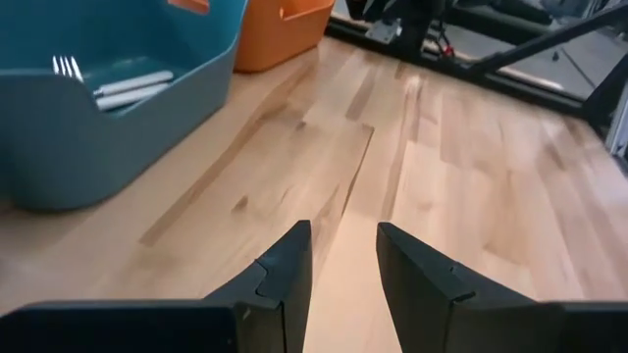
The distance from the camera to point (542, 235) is three hundred twenty-two millimetres.
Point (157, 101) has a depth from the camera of two hundred thirty-nine millimetres.
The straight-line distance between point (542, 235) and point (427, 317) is three hundred twenty-seven millimetres.
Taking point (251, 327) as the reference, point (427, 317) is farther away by thirty millimetres.
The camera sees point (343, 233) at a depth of two hundred seventy-two millimetres.
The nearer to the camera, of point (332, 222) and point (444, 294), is point (444, 294).
